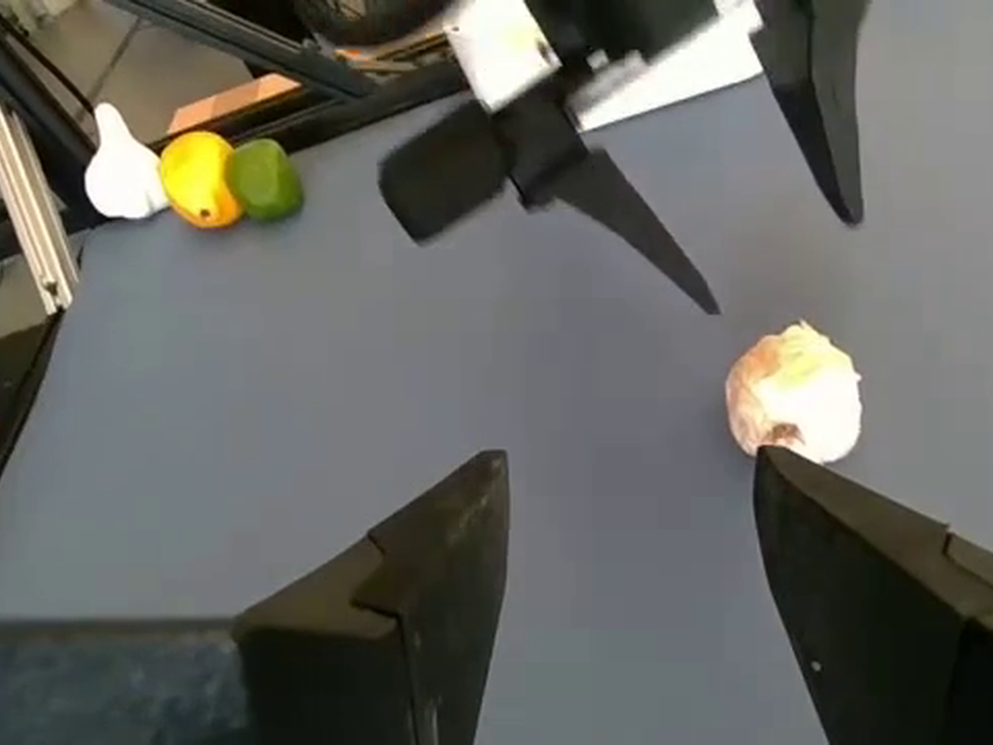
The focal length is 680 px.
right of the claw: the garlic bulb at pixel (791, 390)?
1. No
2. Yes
2.
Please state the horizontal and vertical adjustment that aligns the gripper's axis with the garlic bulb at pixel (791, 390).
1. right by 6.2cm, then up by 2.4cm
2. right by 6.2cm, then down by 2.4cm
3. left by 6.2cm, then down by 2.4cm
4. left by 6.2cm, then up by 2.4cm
2.
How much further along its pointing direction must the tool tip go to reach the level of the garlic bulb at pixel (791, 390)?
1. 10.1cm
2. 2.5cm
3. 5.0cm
1.
